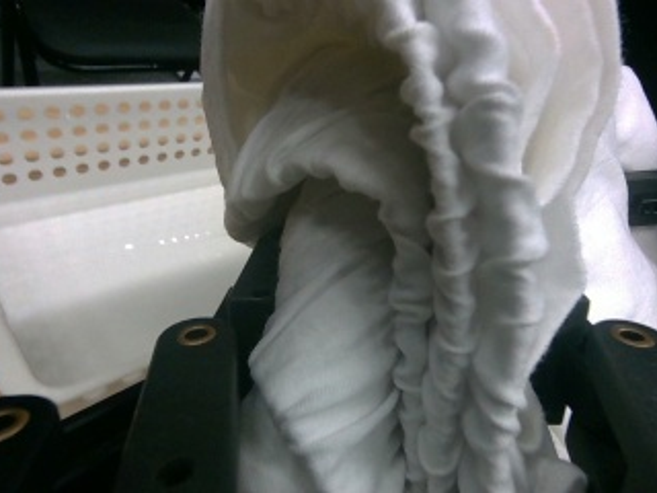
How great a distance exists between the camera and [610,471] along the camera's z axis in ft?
0.199

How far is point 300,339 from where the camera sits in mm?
73

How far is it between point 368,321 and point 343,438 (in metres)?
0.019

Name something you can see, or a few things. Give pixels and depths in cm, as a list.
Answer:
- cloth [423,206]: 6.4 cm

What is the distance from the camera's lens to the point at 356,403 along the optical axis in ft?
0.233

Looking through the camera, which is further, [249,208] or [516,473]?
[249,208]

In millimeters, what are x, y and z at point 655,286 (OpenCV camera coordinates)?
(134, 16, 175)

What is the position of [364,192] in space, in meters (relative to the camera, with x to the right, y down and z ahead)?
(0.006, -0.008, 0.069)

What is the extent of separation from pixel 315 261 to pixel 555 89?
0.046 m

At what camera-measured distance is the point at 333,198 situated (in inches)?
3.13

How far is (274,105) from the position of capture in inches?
3.16

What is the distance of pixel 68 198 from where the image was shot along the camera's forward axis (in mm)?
339

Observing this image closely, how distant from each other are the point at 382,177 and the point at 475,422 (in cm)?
3.9

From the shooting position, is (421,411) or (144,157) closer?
(421,411)

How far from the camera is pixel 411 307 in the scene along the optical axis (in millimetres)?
68

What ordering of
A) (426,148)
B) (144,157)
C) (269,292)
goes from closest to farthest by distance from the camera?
1. (426,148)
2. (269,292)
3. (144,157)

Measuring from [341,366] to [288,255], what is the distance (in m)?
0.022

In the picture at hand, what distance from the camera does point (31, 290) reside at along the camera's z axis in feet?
0.914
